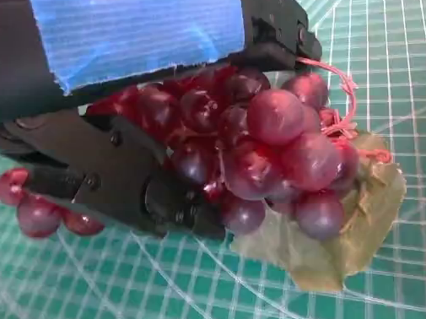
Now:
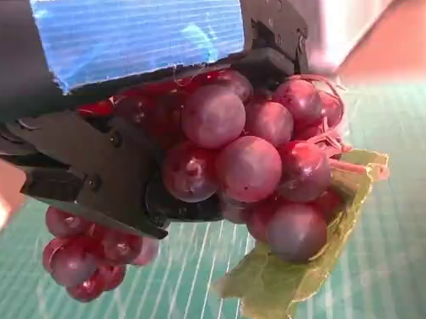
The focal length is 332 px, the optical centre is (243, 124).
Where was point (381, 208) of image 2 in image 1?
[400, 54]
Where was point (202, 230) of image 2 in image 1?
hidden
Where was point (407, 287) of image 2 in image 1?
[417, 138]
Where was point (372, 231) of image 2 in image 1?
[384, 80]
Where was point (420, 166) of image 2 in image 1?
out of view
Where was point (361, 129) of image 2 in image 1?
out of view
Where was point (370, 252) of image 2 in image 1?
[378, 103]
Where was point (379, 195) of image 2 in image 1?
[399, 40]
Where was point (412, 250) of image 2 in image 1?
out of view
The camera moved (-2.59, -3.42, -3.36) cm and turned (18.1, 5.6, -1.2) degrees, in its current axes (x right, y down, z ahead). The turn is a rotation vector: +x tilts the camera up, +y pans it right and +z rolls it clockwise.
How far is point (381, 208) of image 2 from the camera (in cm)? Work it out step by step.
Same point in image 1: (400, 54)
Lens distortion: small
With the camera's turn undone = (400, 54) rotated by (-18.1, -5.6, 1.2) degrees = (360, 164)
Shift in y = 164 - 208 = -44 px
Pixels from centre = 164 - 124 = 40 px
Depth = (focal length * move down - pixels from centre * move ahead) / shift = (332 * (-3.42) - 40 * (-3.36)) / (-44) = (-1135.44 - (-134.4)) / (-44) = -1001.04 / (-44) = 22.8 cm
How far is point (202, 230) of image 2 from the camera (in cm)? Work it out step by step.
Same point in image 1: hidden, so can't triangulate
Depth by eye ≈ 23.3 cm
